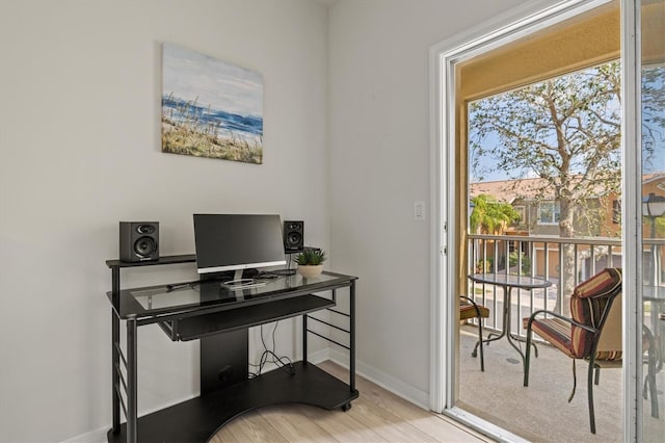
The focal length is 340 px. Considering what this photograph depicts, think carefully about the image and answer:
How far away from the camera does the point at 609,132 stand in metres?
1.84

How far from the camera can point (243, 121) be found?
7.22ft

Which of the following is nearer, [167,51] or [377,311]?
[167,51]

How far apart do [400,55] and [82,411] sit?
2636mm

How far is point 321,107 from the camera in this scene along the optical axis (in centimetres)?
265

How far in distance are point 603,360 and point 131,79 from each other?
285 cm

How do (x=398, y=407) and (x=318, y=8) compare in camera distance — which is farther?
(x=318, y=8)

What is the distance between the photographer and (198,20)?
2.02 meters

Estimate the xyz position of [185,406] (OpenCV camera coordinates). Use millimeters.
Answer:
(-826, 1036, 1888)

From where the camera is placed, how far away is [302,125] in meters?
2.54

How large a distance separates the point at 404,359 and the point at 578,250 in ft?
4.04

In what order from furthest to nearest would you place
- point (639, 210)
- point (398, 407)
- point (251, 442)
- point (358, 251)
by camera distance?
point (358, 251) > point (398, 407) > point (251, 442) > point (639, 210)

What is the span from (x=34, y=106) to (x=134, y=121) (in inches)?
15.9

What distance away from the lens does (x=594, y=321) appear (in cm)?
171

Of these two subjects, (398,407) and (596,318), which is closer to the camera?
(596,318)

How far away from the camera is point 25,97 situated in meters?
1.52

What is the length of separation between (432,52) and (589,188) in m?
1.18

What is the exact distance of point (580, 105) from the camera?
6.42 feet

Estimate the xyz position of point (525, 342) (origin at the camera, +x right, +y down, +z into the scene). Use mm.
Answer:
(1345, 845, 2346)

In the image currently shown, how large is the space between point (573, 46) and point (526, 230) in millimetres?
1113

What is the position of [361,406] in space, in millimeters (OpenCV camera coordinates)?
(172, 1108, 2020)

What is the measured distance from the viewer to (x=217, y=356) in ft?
6.78

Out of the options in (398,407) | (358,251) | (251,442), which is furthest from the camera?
(358,251)
